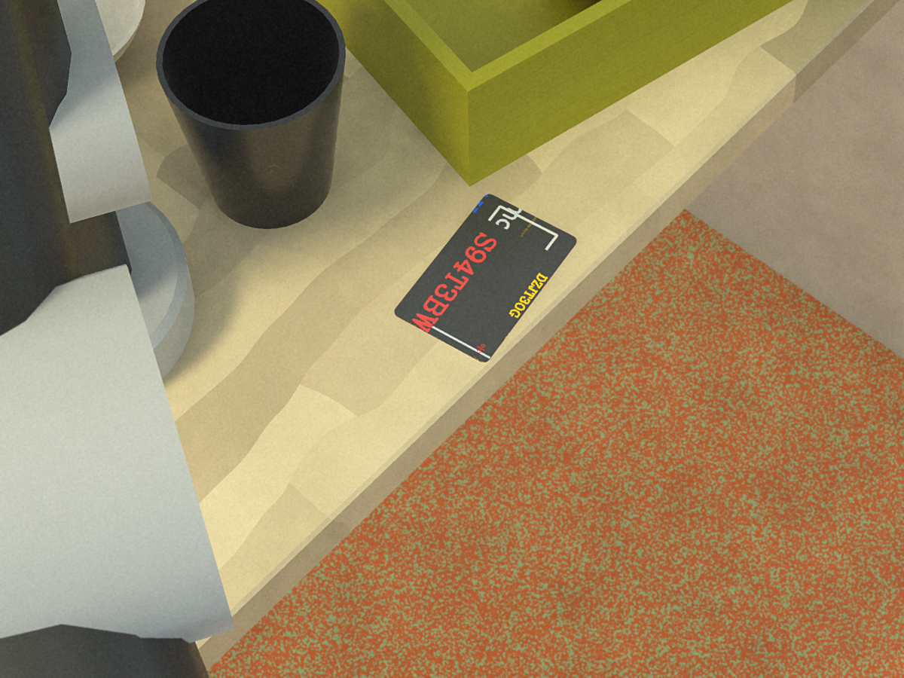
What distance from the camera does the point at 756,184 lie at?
1843 millimetres

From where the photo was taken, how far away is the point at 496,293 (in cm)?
95.0

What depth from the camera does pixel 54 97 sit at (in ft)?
2.537

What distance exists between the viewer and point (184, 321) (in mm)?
924

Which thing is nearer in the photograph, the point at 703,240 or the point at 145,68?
the point at 145,68

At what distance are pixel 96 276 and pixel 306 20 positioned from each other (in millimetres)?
489

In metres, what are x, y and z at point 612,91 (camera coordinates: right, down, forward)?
(0.083, -0.127, 1.003)

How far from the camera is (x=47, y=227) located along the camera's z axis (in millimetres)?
469

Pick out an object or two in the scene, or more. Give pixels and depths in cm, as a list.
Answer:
- card [485, 277]: 95.5 cm

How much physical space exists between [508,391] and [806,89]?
0.835 meters

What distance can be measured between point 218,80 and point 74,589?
1.828ft

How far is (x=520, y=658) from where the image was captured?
1707 mm

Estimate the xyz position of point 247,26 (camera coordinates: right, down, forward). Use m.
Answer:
(-0.099, -0.152, 0.949)

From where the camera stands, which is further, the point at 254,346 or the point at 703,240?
the point at 703,240

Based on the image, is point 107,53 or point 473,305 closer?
point 107,53

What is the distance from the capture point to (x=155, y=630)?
0.456 m

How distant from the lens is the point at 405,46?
961 millimetres

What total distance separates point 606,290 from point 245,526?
1.062 meters
